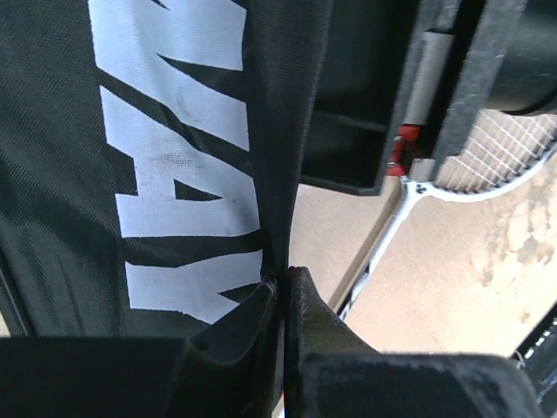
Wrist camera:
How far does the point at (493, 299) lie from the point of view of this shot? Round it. Its depth is about 31cm.
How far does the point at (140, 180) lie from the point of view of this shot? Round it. Its depth is about 19cm.
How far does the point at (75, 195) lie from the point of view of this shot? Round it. Its depth is about 19cm.
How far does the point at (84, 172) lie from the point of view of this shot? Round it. Its depth is about 19cm.
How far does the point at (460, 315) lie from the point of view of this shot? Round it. Its depth is about 30cm.
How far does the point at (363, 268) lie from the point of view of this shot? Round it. Its depth is about 25cm.
